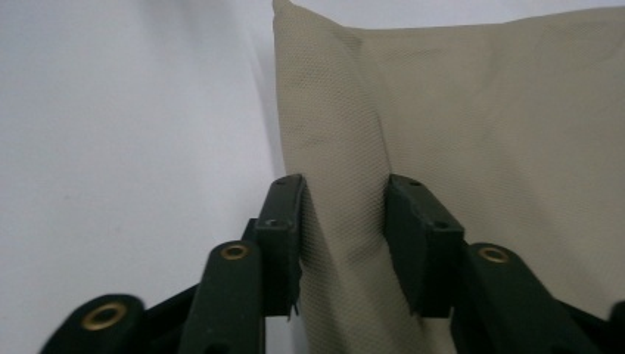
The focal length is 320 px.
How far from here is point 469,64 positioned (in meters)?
0.135

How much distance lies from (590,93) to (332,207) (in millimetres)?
125

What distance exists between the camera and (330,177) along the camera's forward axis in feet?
0.299

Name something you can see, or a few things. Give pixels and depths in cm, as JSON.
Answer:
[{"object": "cloth", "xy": [479, 111], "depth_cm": 11.8}]

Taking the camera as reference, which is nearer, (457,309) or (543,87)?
(457,309)

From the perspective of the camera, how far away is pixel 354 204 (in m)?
0.089

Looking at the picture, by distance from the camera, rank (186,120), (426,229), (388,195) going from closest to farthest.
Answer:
(426,229)
(388,195)
(186,120)

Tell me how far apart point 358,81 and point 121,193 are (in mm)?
95

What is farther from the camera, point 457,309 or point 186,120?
point 186,120

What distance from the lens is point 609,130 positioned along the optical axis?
0.119 m

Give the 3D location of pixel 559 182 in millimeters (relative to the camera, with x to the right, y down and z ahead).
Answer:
(78, 2, 101)

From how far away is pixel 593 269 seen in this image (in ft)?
0.287

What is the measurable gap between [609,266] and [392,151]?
67mm

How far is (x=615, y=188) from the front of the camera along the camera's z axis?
0.101 meters

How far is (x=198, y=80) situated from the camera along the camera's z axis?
5.62 inches

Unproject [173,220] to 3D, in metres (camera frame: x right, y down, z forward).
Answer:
(-0.050, 0.016, 0.115)

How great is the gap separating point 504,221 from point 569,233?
1.8cm

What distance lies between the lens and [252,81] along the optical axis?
14.4 centimetres
